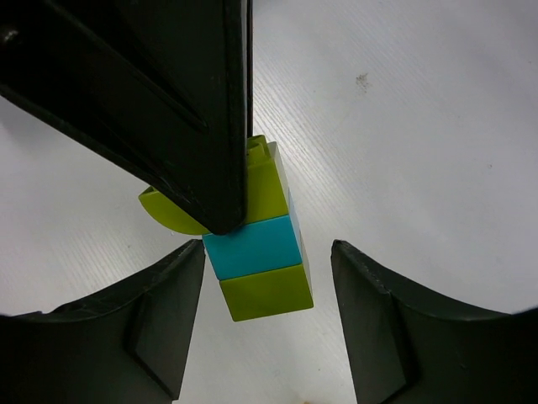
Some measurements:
Q1. How big is the lime green brick at pixel column 273, row 292 along its longest side?
A1. 1.2 inches.

Q2. If I'm looking through this camera, how far away is the lime green brick at pixel column 273, row 292?
A2. 4.8 inches.

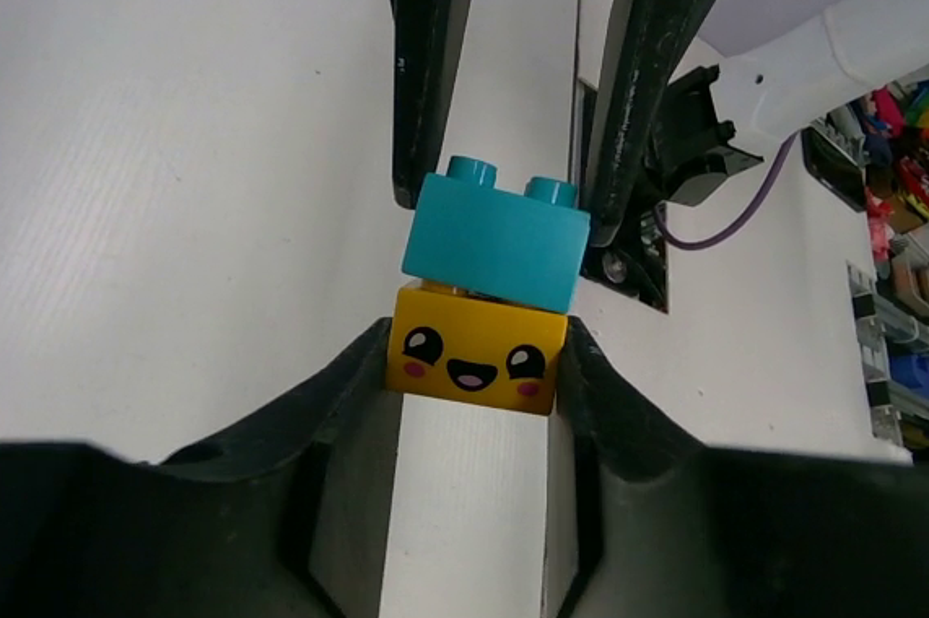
Q3. How big is the cyan lego along its longest side?
A3. 1.2 inches.

Q4. If I'm looking through this camera, how far away is the cyan lego?
A4. 4.4 inches.

